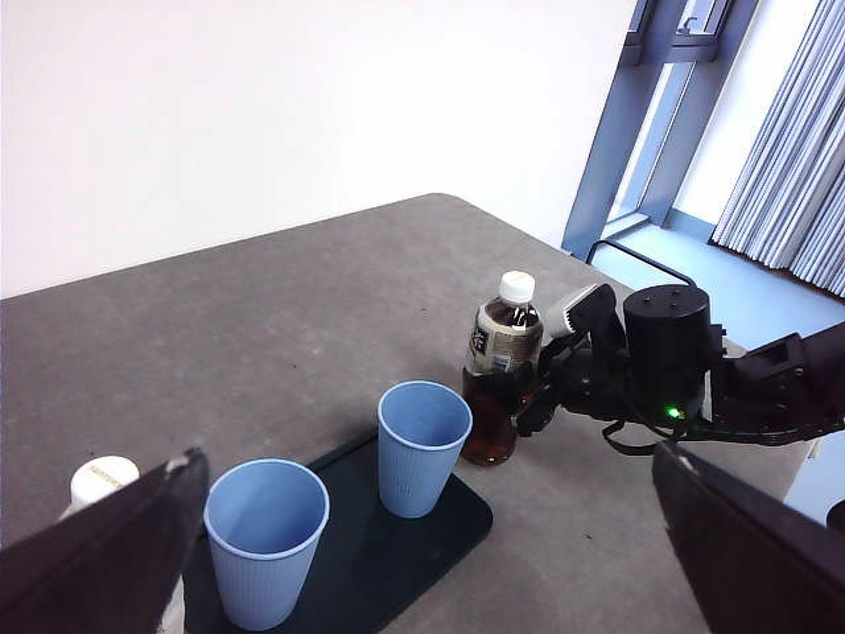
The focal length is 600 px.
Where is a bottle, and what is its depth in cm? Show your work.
Location: (506, 337)
Edges: (466, 360), (533, 375)
Size in the image = sqrt((533 - 466)**2 + (375 - 360)**2) = 69 px
Real size ~ 6.7 cm
Distance = focal length * real size / size in the image = 600 * 6.7 / 69 = 58.3 cm
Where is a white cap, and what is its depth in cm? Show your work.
Location: (518, 284)
Edges: (499, 287), (534, 287)
Size in the image = 534 - 499 = 35 px
Real size ~ 3.1 cm
Distance = focal length * real size / size in the image = 600 * 3.1 / 35 = 53.1 cm
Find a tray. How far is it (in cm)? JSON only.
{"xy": [376, 560], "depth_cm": 52.1}
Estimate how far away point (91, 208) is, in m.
0.74
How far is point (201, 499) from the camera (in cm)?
11.9
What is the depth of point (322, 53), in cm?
87.7
